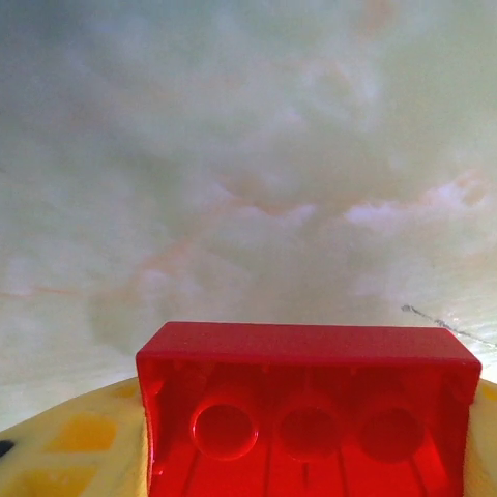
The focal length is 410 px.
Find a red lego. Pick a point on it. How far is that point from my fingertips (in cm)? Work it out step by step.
Where the fingertips would meet: pixel (304, 375), depth ≈ 9.5 cm
Red lego: pixel (262, 409), depth ≈ 7.4 cm
Ahead = object depth - fingertip depth = 7.4 - 9.5 = -2.1 cm
Right of the fingertips ≈ -0.8 cm
Down from the fingertips ≈ 0.0 cm
Distance = √(ahead² + right² + down²) = √((-2.1)² + (-0.8)² + 0.0²) = 2.2 cm
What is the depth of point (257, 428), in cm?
7.2
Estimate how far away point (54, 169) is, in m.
0.117
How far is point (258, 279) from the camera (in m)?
0.121
